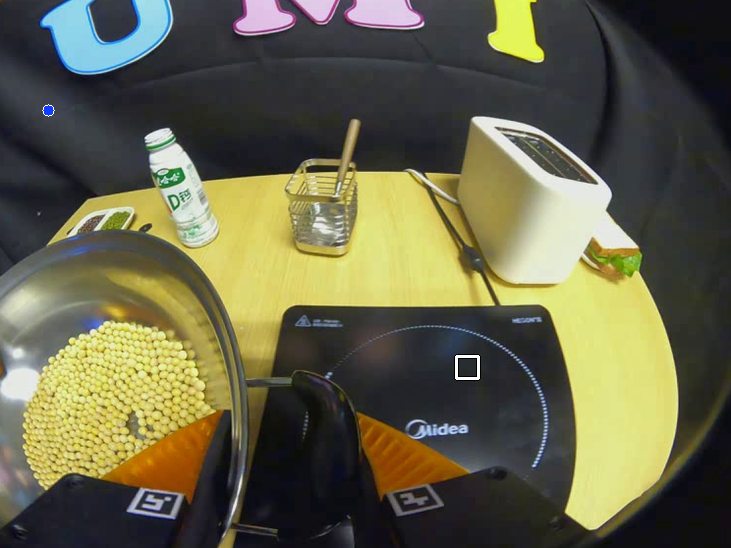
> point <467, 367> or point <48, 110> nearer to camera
point <467, 367>
